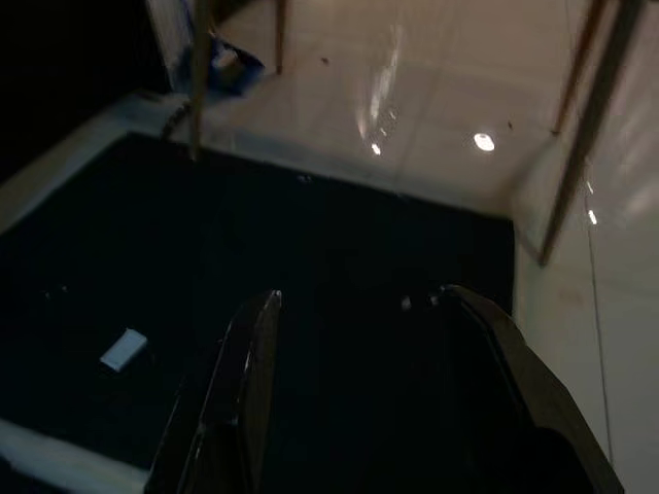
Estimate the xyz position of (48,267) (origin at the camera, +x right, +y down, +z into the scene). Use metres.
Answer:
(-0.679, 0.065, 1.017)

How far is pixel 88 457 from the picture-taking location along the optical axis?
752 mm

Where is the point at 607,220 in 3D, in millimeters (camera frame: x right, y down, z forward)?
(755, -52, 1154)

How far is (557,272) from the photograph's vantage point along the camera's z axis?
40.70 inches

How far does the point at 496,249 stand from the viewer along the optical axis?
1074 mm

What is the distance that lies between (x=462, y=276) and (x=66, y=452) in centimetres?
88.0

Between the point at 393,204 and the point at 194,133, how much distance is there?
24.50 inches

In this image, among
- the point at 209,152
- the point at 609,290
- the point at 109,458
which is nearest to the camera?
the point at 109,458

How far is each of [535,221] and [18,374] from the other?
49.78 inches

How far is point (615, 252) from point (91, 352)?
125.6 cm

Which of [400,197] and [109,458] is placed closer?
[109,458]

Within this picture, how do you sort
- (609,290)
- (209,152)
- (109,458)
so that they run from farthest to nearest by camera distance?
(209,152) > (609,290) > (109,458)

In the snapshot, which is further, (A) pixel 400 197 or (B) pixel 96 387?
(A) pixel 400 197

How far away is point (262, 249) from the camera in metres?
1.056

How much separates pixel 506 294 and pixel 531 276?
0.100 metres

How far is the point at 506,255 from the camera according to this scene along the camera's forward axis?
41.69 inches

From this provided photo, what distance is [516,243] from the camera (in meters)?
1.092

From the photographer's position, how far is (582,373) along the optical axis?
0.863m

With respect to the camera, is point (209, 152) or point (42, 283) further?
point (209, 152)

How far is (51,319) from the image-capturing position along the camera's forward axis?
927 mm

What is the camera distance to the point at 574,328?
930 mm

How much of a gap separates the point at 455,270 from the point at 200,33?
85.6 cm

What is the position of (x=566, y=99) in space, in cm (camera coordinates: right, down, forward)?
(73.7, -43.9, 131.8)
